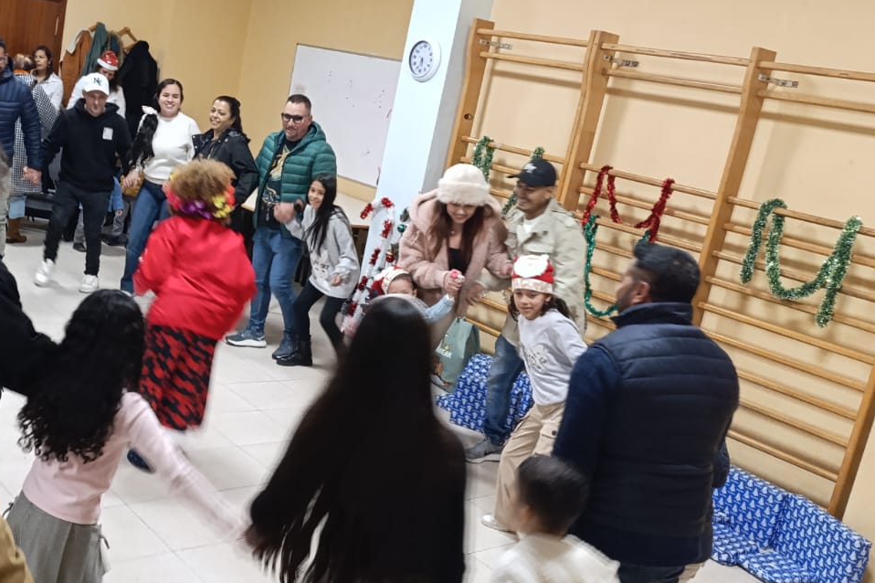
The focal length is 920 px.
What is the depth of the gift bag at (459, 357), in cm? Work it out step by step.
Opposite edges: (478, 328), (438, 384)
Actual size ≈ 37.4 cm
Size in the image = √((478 - 438)² + (384 - 328)²) = 69 px
Distance from the camera = focal length · actual size / size in the image = 920 · 37.4 / 69 = 498.7 cm
